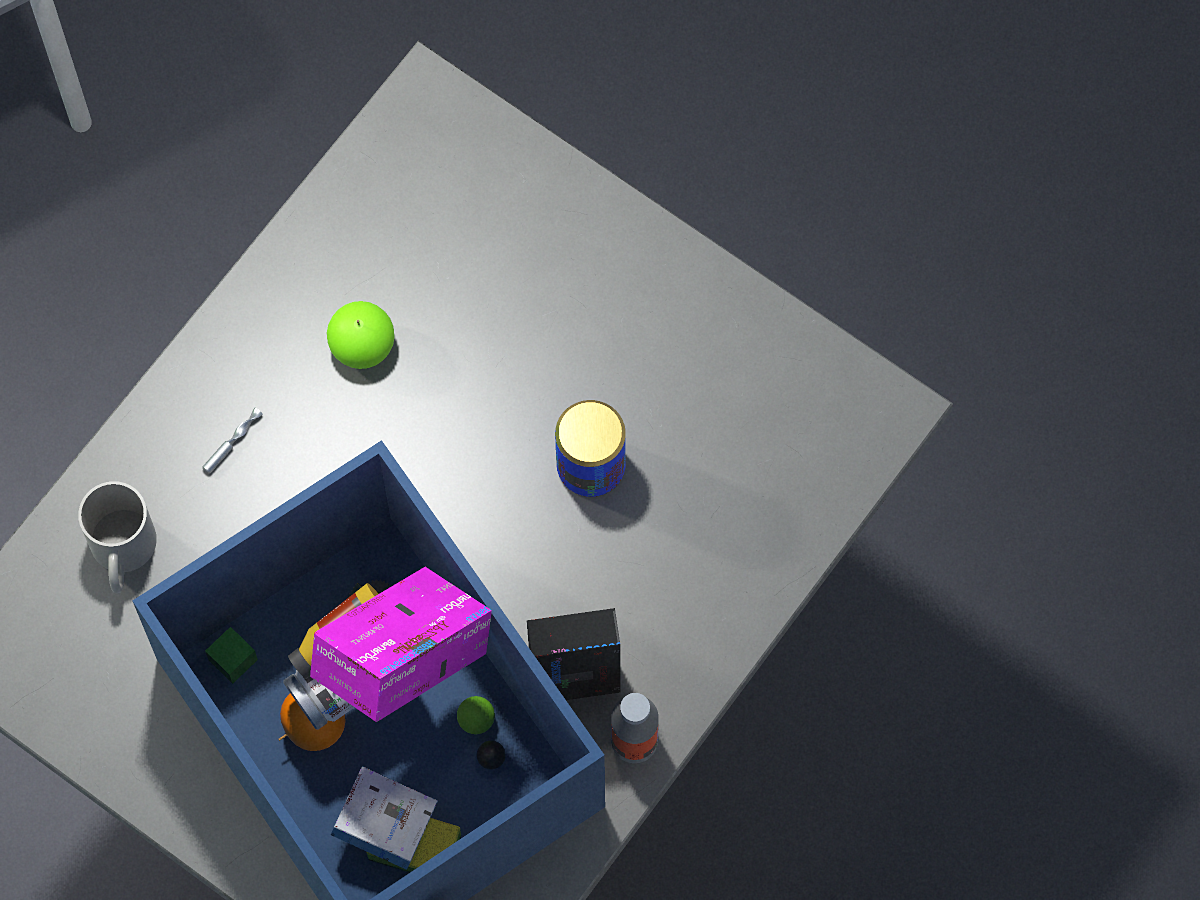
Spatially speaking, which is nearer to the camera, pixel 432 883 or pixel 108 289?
pixel 432 883

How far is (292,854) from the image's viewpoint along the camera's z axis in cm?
397.9

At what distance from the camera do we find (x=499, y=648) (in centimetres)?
399.4

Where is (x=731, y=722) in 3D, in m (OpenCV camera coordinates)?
(0.167, 0.346, 4.944)

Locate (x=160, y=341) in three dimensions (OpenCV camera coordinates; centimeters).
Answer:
(-57.8, -14.3, 511.3)

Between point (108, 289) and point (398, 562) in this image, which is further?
point (108, 289)

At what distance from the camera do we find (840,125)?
5.207 m

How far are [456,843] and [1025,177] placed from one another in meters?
1.707

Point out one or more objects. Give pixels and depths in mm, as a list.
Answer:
- bottle (634, 728): 3967 mm

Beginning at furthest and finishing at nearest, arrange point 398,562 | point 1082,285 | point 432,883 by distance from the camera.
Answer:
point 1082,285 → point 398,562 → point 432,883

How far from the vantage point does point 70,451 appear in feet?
16.615

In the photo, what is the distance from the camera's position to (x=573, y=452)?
13.343 ft

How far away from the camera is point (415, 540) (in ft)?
13.400

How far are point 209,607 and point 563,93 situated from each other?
4.583ft

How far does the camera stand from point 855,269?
5.141m

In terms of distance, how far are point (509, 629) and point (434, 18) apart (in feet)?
5.161

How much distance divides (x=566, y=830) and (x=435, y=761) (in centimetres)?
15.7

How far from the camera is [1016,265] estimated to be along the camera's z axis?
16.868ft
